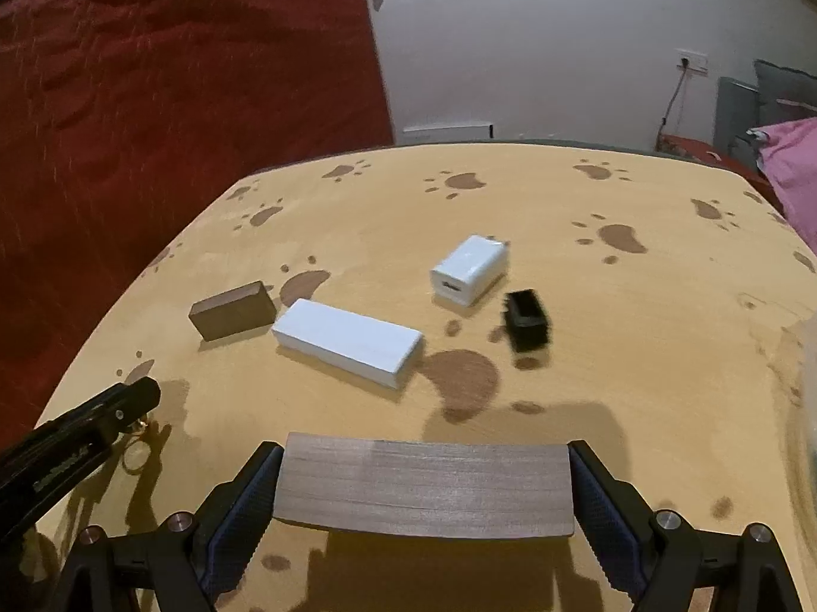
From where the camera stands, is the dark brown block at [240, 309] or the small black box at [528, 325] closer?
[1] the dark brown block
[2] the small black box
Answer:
[2] the small black box
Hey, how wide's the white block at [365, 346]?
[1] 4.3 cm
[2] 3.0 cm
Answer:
[2] 3.0 cm
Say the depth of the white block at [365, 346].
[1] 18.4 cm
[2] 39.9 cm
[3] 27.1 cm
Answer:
[1] 18.4 cm
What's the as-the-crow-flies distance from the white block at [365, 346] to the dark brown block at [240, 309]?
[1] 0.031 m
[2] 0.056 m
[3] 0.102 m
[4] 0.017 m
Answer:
[3] 0.102 m
